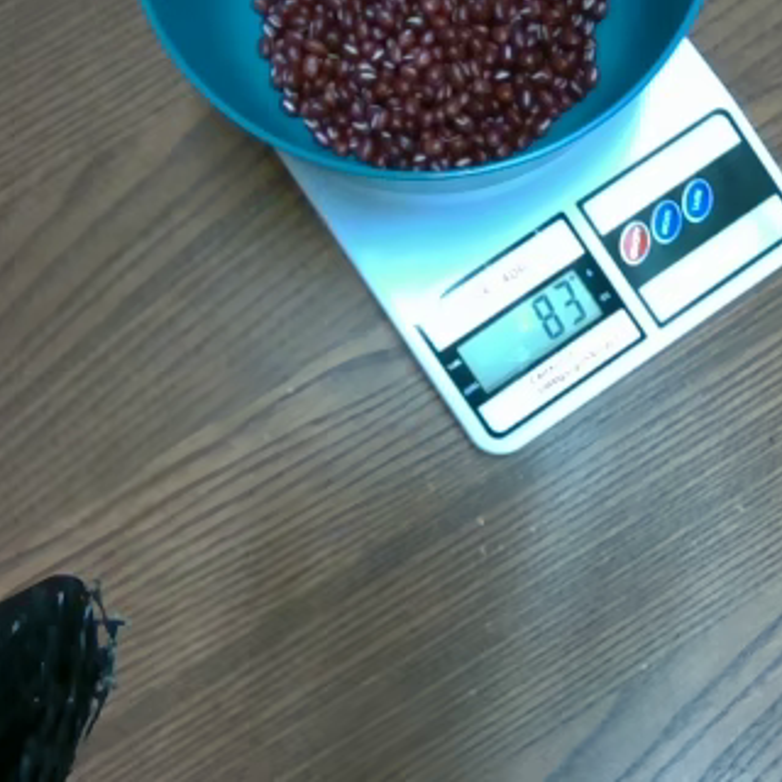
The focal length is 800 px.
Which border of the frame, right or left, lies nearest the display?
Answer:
Right
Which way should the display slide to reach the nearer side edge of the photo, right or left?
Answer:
Right
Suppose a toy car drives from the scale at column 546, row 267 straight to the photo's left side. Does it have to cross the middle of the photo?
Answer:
Yes
